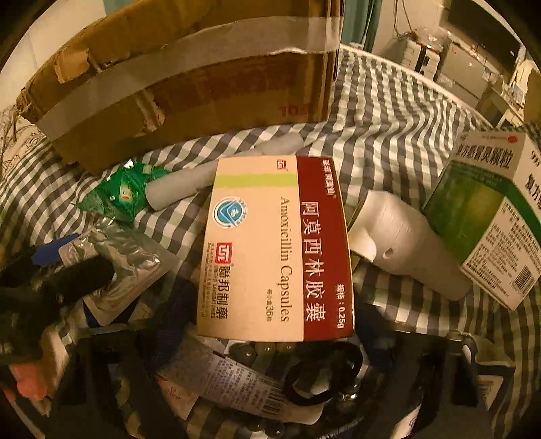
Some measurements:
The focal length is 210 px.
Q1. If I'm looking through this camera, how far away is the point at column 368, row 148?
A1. 158 mm

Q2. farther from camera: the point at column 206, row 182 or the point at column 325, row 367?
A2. the point at column 206, row 182

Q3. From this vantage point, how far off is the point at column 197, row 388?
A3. 76 mm

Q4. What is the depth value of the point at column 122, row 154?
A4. 158 mm

